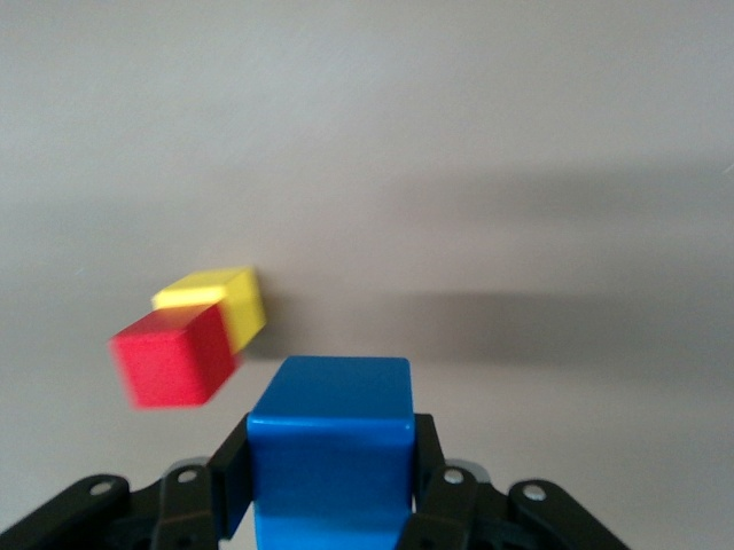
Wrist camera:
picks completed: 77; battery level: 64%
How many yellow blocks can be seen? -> Just one.
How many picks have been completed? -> 77 picks have been completed.
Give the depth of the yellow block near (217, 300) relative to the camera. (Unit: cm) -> 28.3 centimetres
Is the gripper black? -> Yes, it is.
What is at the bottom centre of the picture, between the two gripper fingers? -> It is a blue block.
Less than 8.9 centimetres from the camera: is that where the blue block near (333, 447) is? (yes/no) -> No
